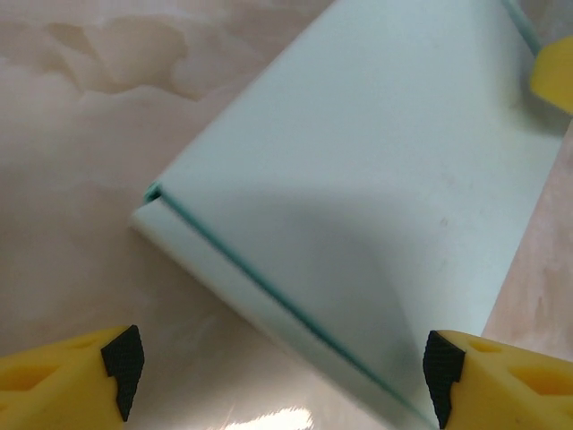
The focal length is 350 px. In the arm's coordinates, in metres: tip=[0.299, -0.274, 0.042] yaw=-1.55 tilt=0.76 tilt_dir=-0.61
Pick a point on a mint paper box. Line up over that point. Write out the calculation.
Mint paper box: pixel (376, 179)
Where the gripper would land: (283, 346)
Gap right in the image: about 0.021 m
Gap up in the image: about 0.046 m
Image right, in the arm's axes = (cos(yaw), sin(yaw)) = (cos(-1.55), sin(-1.55)) = (0.021, -1.000)
Image up, in the arm's axes = (-sin(yaw), cos(yaw)) = (1.000, 0.021)
Move = gap right * image right + gap up * image up = 0.021 * (0.021, -1.000) + 0.046 * (1.000, 0.021) = (0.046, -0.020) m
Goal = tip + move = (0.299, -0.274) + (0.046, -0.020) = (0.345, -0.294) m
Distance to move = sqrt(0.046^2 + (-0.020)^2) = 0.050 m
Lined up before the move (within 0.02 m)? 0.050 >= 0.02, so no
